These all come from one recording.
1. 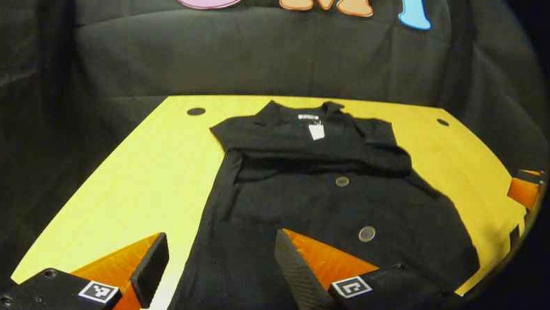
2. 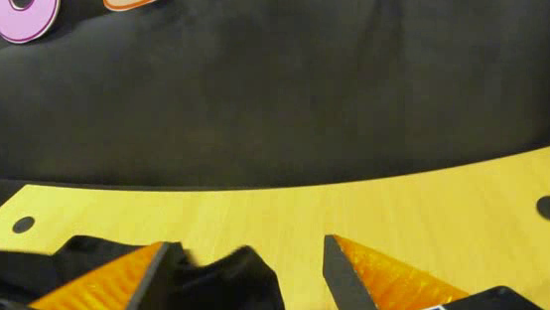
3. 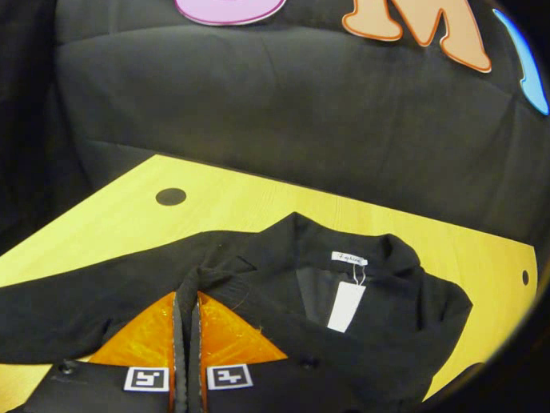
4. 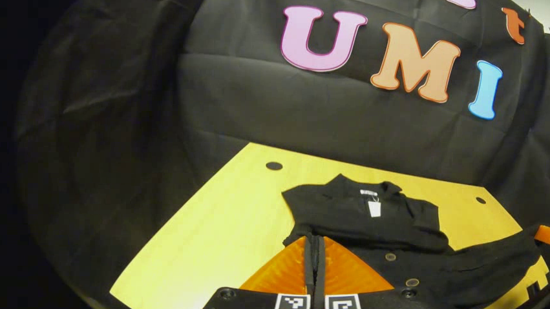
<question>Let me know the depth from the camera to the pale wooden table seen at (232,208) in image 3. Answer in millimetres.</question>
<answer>426</answer>
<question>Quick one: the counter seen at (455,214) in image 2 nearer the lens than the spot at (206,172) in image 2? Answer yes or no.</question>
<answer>yes</answer>
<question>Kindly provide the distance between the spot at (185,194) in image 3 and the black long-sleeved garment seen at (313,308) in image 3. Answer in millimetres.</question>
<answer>309</answer>
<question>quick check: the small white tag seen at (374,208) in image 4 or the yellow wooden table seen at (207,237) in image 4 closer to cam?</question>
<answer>yellow wooden table</answer>
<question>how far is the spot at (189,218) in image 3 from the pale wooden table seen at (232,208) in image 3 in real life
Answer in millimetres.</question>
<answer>73</answer>
